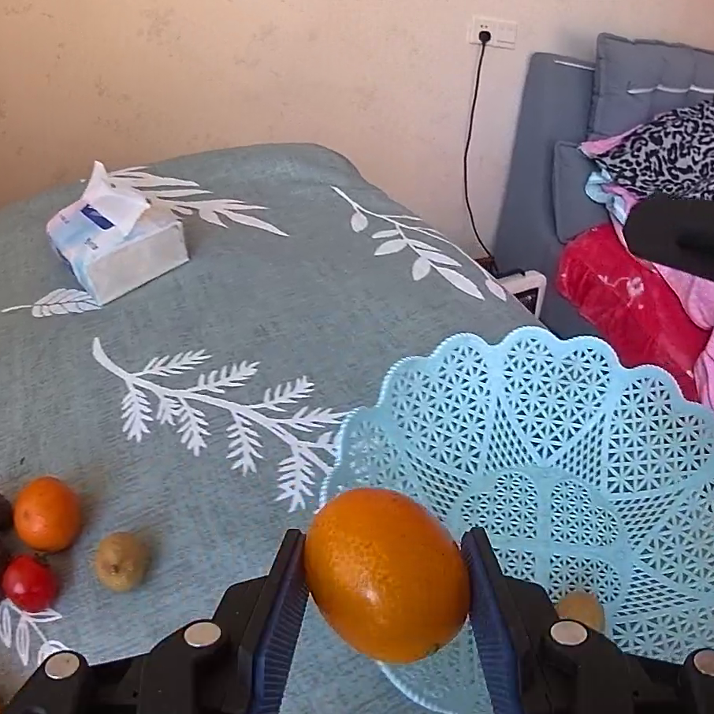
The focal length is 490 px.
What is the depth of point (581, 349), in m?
0.264
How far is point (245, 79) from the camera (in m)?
0.923
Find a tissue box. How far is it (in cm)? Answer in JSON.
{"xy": [116, 240], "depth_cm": 32.3}
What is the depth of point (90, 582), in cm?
20.6
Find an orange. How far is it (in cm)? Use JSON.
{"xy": [388, 578], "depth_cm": 10.1}
